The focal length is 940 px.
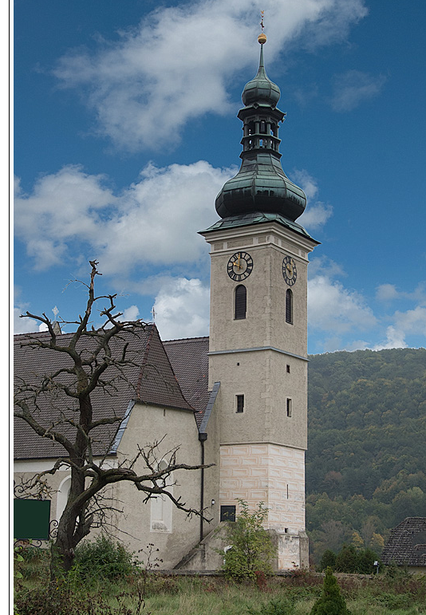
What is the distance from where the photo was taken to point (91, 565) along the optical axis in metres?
25.9

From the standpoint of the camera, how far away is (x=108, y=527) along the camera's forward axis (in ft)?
98.0

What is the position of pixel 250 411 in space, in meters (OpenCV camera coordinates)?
(1.43, 3.93, 35.46)

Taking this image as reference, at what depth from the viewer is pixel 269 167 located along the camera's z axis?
128ft

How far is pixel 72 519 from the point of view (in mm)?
18327

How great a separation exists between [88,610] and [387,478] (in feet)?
154

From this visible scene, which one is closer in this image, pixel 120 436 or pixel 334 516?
pixel 120 436

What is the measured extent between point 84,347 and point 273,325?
716 cm

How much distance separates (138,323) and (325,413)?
145 feet

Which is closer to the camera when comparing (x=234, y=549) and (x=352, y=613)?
(x=352, y=613)

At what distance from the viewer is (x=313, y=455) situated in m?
61.5

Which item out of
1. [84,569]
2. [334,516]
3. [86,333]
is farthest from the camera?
[334,516]

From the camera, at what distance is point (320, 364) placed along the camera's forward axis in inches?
2588

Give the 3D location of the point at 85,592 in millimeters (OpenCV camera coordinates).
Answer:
(-2518, 5637, 18660)

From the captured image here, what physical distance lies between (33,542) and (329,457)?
32.2 metres

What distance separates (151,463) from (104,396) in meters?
3.11

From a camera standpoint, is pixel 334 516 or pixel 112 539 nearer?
pixel 112 539

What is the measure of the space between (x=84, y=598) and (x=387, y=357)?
50.0 meters

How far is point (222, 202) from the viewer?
38.7 m

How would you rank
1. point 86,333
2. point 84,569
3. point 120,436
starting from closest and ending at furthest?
1. point 86,333
2. point 84,569
3. point 120,436

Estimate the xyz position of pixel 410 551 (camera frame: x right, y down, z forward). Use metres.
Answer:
(9.29, 11.48, 44.22)

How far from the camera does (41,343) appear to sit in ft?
63.8

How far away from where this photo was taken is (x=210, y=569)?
31229mm
